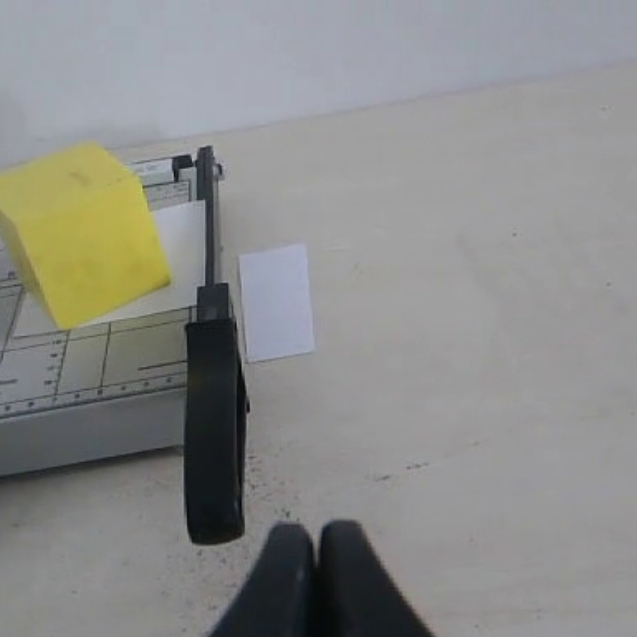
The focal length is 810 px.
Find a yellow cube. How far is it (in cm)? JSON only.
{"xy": [70, 214], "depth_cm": 36.7}
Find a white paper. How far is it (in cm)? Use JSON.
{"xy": [277, 296], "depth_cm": 45.8}
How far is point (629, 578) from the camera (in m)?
0.293
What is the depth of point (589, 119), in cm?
57.6
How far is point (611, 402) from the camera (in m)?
0.360
